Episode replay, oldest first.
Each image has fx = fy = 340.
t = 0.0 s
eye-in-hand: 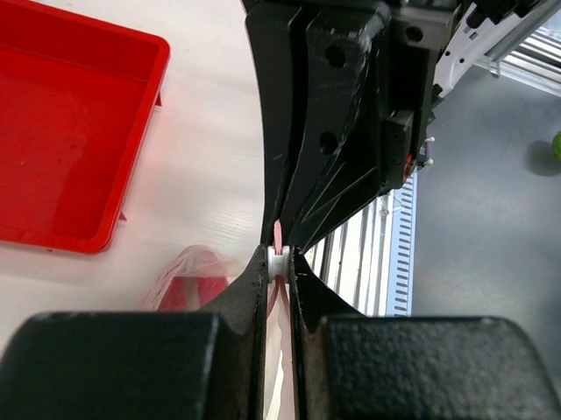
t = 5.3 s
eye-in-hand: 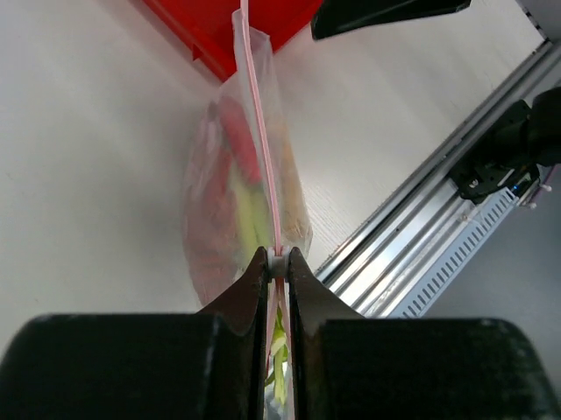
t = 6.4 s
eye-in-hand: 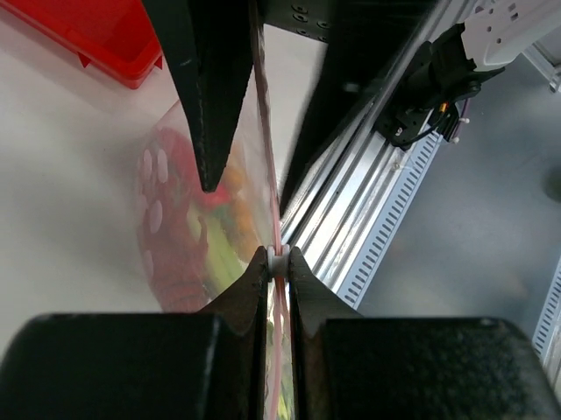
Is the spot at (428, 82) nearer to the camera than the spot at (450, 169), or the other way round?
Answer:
The spot at (428, 82).
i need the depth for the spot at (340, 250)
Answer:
About 49.2 centimetres.
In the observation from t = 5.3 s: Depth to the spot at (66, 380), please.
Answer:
About 3.1 centimetres.
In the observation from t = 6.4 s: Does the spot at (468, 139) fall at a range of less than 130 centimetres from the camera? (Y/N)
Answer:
Y.
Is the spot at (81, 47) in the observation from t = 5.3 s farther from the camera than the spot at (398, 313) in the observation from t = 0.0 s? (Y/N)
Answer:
N.
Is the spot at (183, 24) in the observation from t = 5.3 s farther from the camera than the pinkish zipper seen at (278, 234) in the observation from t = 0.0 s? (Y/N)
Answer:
Y.
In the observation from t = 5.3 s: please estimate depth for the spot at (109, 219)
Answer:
About 39.8 centimetres.
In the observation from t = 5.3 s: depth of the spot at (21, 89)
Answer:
About 38.6 centimetres.
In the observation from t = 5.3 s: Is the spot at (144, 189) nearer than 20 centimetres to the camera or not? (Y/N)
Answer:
N.
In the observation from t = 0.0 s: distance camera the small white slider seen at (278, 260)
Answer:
About 13.1 centimetres.
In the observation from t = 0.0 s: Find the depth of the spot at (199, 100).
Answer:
About 51.4 centimetres.
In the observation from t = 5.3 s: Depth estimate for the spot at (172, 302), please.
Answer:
About 40.5 centimetres.
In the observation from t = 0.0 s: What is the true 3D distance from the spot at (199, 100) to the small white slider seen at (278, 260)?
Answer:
About 44.4 centimetres.
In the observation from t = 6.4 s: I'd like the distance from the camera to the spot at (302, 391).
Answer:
About 6.0 centimetres.
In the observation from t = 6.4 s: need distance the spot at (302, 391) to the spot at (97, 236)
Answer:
About 39.8 centimetres.
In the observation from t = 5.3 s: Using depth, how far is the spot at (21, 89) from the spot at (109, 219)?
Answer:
About 17.6 centimetres.
